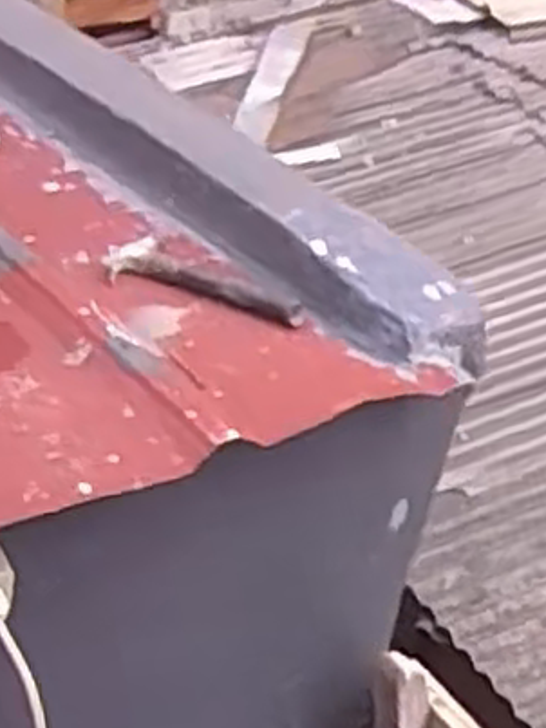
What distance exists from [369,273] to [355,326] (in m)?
0.067

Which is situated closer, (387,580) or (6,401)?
(6,401)

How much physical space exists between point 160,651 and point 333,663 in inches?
7.89

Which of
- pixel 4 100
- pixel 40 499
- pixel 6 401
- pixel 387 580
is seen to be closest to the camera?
pixel 40 499

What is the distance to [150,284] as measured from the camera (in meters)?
1.333

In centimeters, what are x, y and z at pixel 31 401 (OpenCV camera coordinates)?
(-21.4, 3.3, 111.4)

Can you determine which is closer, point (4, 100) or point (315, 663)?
point (315, 663)

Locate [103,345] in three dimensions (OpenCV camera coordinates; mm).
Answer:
(-161, -17, 1207)

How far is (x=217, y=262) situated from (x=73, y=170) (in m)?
0.314

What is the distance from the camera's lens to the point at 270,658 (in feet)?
4.537

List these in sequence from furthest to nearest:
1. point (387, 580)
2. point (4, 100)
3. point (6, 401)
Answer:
point (4, 100), point (387, 580), point (6, 401)

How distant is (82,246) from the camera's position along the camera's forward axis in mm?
1421

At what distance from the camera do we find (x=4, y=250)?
4.527 ft

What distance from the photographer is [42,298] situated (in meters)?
1.288

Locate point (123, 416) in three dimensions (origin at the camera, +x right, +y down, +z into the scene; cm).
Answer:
(-13.0, 4.6, 110.1)

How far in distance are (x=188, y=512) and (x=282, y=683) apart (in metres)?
0.292

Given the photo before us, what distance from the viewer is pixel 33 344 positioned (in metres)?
1.226

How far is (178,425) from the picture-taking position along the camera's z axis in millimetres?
1082

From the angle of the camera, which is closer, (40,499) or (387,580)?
(40,499)

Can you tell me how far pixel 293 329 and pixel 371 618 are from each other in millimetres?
352

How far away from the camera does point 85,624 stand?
127.3 centimetres

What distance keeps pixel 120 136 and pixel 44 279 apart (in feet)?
1.161

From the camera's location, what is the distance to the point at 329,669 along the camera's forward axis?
140.9 cm
